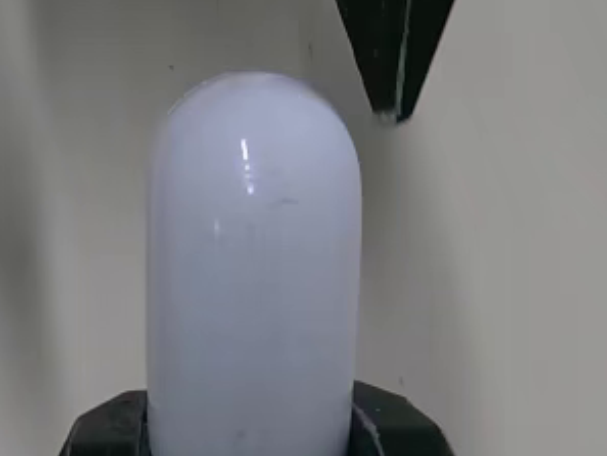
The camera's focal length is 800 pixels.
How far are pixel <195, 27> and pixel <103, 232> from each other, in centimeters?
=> 5.4 cm
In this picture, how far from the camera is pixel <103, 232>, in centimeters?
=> 17.0 cm
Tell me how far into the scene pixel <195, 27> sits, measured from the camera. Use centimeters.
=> 19.0 cm
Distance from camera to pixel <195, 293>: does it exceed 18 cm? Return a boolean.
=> false
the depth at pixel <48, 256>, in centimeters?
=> 16.5 cm
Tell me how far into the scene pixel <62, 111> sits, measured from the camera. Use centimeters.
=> 17.7 cm
